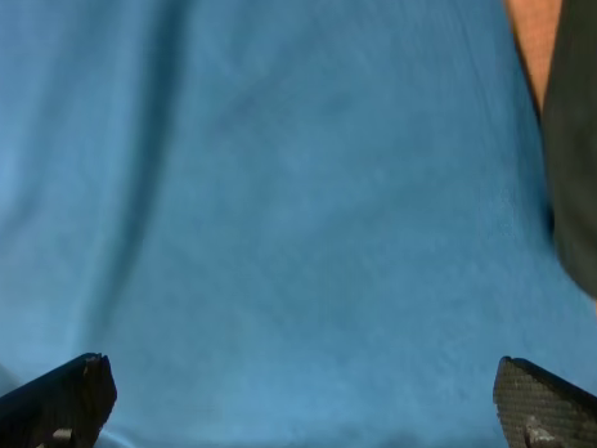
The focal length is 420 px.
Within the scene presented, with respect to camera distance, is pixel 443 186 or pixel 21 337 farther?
pixel 21 337

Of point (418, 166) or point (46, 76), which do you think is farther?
point (46, 76)

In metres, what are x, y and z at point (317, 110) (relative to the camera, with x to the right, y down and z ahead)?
(0.010, -0.059, 0.215)

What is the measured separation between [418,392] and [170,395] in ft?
0.693

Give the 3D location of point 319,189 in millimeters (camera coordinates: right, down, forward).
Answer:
(12, -19, 230)

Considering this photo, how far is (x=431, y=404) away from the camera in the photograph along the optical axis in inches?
9.67

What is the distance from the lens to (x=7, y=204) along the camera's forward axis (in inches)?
14.04

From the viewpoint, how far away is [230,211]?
26.0cm

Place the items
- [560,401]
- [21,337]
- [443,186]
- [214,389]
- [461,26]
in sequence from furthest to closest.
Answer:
1. [21,337]
2. [214,389]
3. [443,186]
4. [461,26]
5. [560,401]

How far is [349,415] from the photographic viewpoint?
0.275m

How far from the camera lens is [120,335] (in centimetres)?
35.1

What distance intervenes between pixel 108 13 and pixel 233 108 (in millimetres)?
99

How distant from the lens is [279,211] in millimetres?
245

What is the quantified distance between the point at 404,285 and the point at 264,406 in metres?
0.153

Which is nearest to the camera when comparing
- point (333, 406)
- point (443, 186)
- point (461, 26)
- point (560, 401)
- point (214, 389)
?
point (560, 401)

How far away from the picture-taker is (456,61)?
0.182 metres

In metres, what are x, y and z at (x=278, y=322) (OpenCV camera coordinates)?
(-0.013, 0.064, 0.274)

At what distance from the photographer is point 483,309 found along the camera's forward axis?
8.41 inches

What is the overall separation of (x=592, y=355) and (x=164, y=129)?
0.868 feet

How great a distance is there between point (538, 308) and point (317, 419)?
16.5 cm

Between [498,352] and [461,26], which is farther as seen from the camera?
[498,352]

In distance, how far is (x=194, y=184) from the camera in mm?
265

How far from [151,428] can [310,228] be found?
0.882 feet
